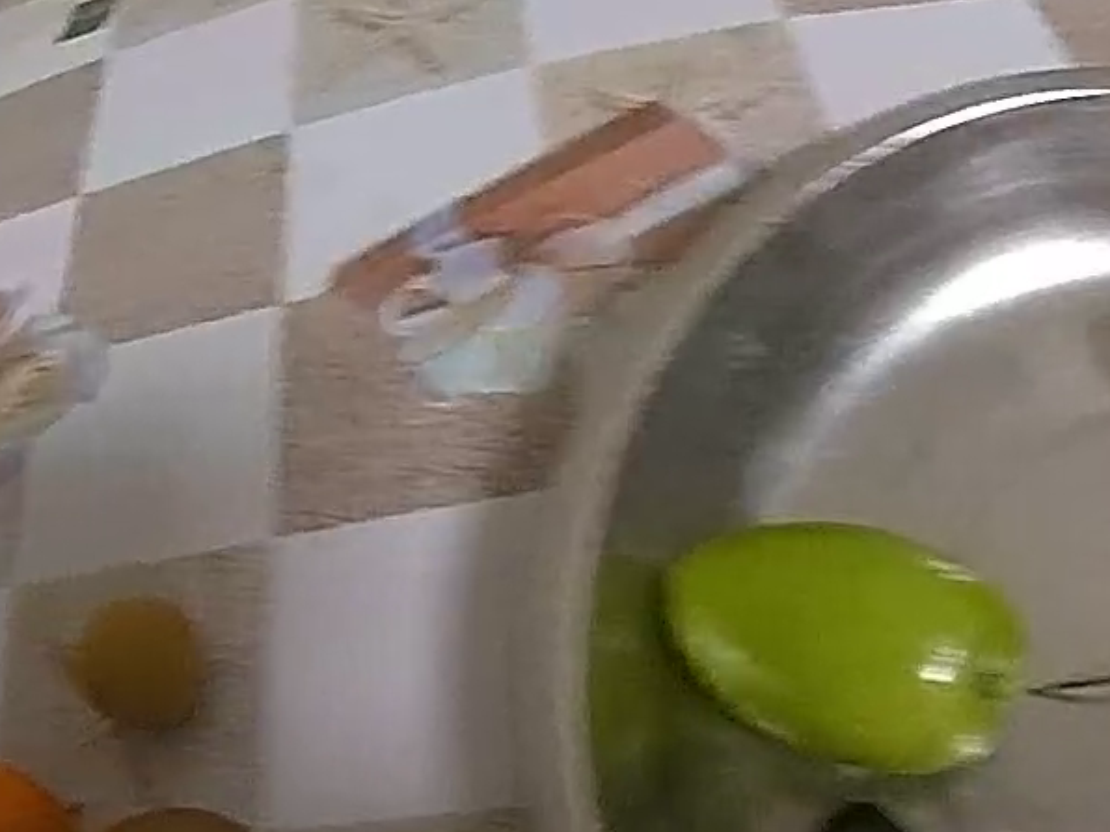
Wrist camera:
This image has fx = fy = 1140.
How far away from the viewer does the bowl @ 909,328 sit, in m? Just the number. 0.209
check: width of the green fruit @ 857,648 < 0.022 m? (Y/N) N
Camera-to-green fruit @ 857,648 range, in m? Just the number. 0.161
